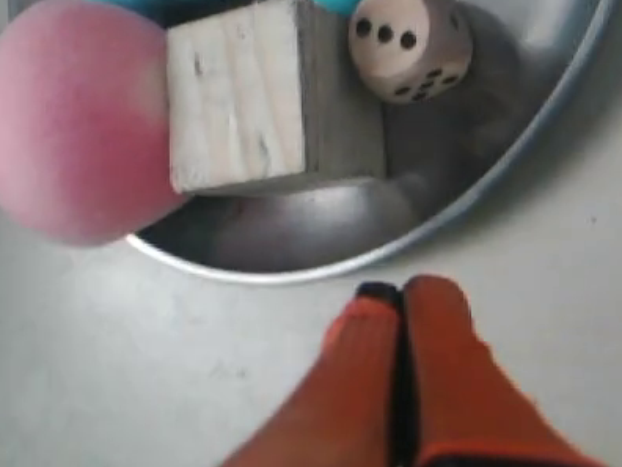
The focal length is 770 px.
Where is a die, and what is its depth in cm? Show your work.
Position in the image: (410, 32)
Edges: (355, 67), (462, 13)
Apparent size = √((462 - 355)² + (67 - 13)²) = 120 px
Real size ≈ 3.8 cm
Depth = focal length · real size / apparent size = 770 · 3.8 / 120 = 24.4 cm
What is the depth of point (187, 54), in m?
0.240
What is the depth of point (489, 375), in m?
0.089
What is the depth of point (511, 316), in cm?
23.7
